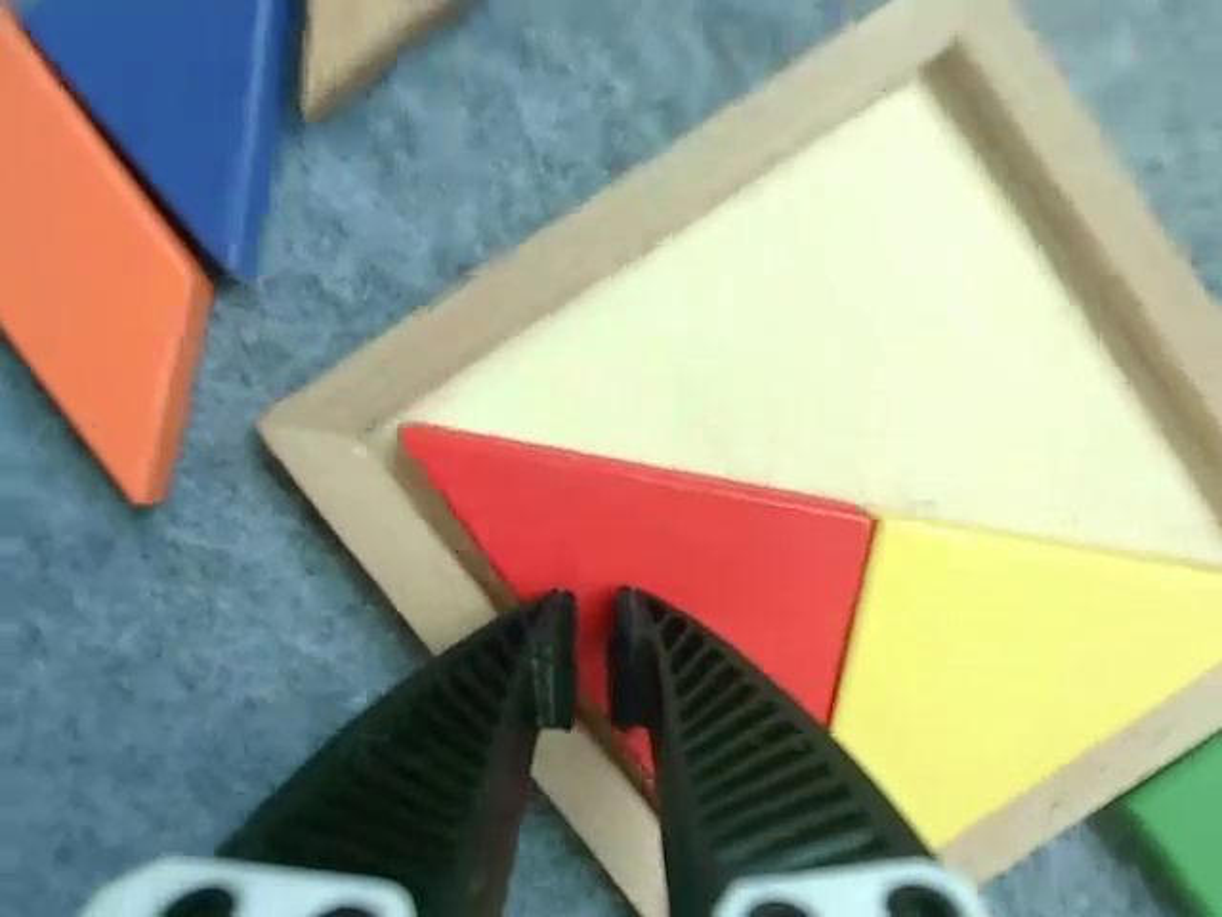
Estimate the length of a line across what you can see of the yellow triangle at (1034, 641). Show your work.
Real size ≈ 3.9 cm
Edges: (1008, 802), (1051, 542)
Apparent size = √((1051 − 1008)² + (802 − 542)²) = 264 px
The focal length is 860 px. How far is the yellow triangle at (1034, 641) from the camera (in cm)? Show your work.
Distance from the camera = focal length × real size ÷ apparent size = 860 × 3.9 ÷ 264 = 12.7 cm
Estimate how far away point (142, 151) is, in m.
0.106
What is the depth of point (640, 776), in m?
0.126
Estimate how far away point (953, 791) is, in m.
0.124
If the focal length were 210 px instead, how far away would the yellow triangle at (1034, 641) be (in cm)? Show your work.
Distance from the camera = focal length × real size ÷ apparent size = 210 × 3.9 ÷ 264 = 3.1 cm
